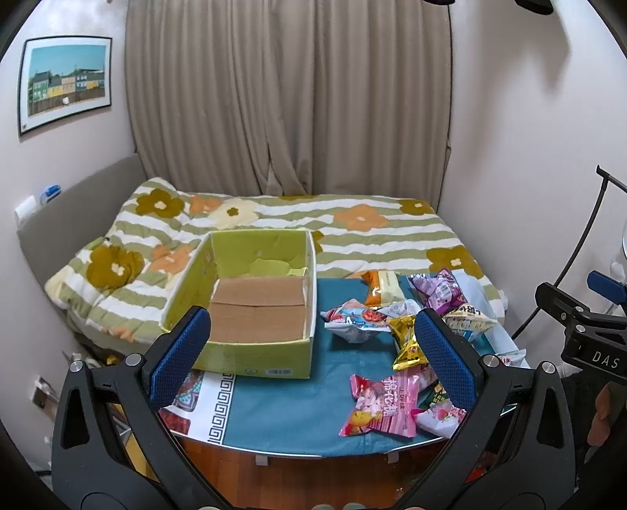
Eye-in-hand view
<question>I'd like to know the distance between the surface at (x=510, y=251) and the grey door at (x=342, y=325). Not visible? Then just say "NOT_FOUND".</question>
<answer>NOT_FOUND</answer>
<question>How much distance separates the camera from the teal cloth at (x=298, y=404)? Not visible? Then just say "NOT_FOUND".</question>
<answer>Somewhere near 329 millimetres.</answer>
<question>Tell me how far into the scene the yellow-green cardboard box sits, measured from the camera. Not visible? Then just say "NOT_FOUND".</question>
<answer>Estimated at 327 millimetres.</answer>
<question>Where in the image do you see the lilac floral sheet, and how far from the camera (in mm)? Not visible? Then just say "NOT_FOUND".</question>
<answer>NOT_FOUND</answer>
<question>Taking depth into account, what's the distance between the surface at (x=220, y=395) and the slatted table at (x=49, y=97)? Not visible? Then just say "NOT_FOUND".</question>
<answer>NOT_FOUND</answer>
